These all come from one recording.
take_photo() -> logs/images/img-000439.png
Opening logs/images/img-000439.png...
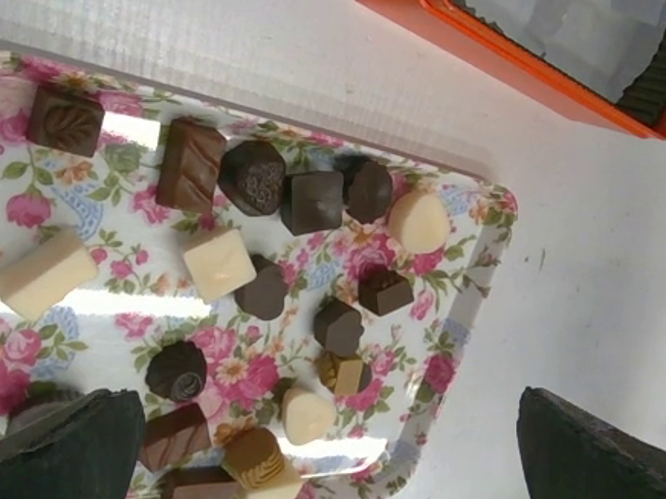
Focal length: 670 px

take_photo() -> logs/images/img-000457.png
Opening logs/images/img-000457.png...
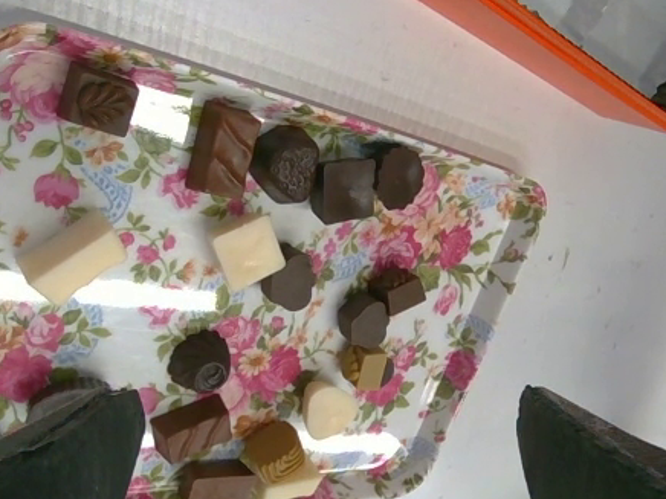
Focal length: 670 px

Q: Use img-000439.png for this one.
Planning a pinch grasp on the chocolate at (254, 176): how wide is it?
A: Approximately 2.7 centimeters
